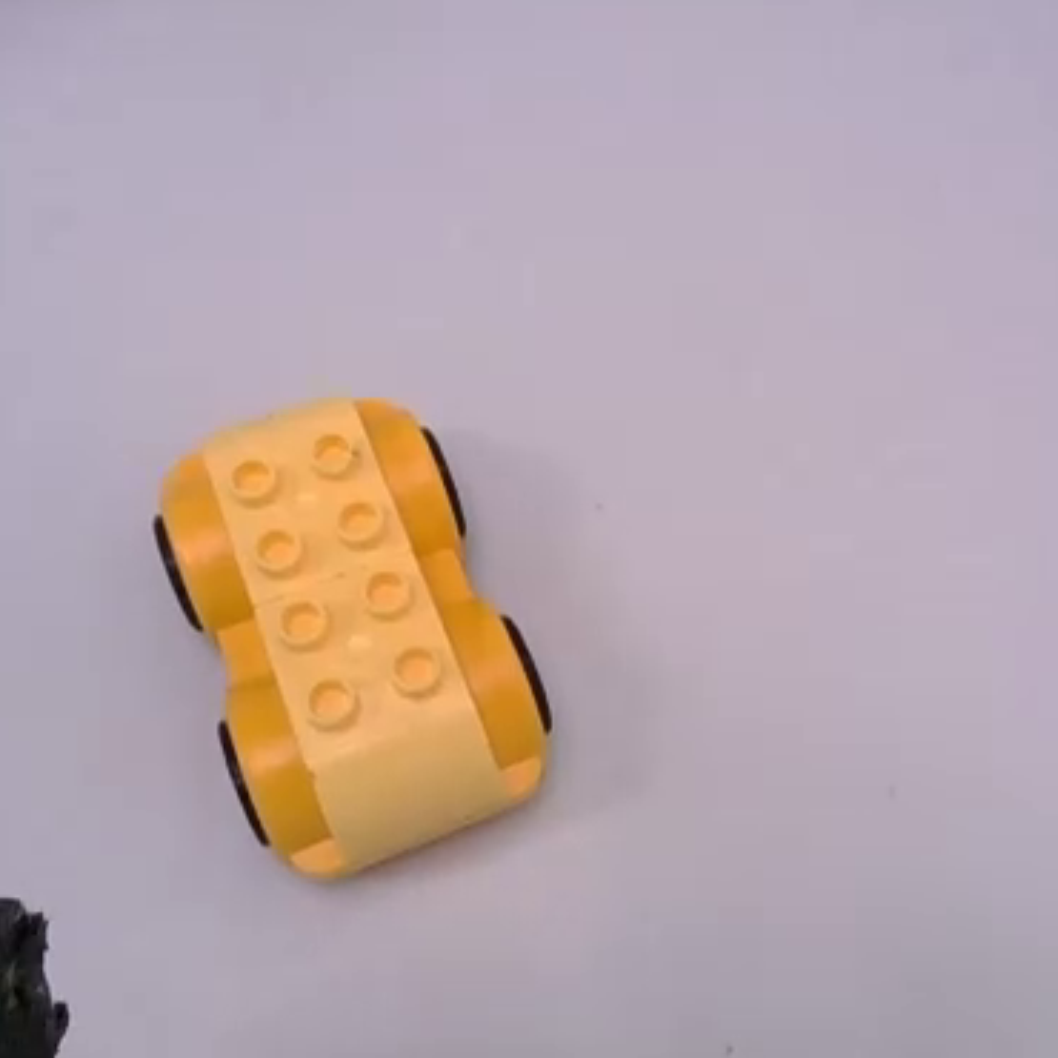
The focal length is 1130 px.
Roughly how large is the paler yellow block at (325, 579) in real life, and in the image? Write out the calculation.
Actual size ≈ 8.8 cm
Edges: (262, 420), (430, 840)
Size in the image = √((430 − 262)² + (840 − 420)²) = 452 px
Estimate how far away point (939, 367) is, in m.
0.286
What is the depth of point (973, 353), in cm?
28.9
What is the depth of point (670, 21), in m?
0.331
